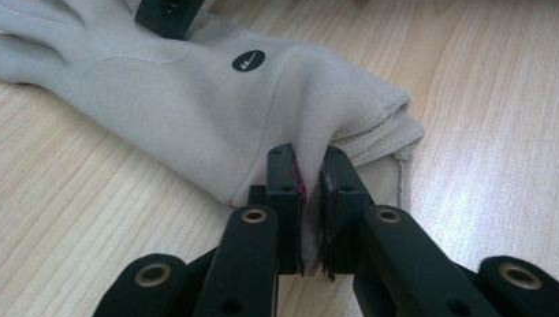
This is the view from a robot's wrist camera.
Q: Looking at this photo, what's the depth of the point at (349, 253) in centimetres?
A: 8.2 centimetres.
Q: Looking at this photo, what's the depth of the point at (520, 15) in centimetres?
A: 16.6 centimetres.
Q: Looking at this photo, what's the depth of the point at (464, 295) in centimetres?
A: 4.9 centimetres.
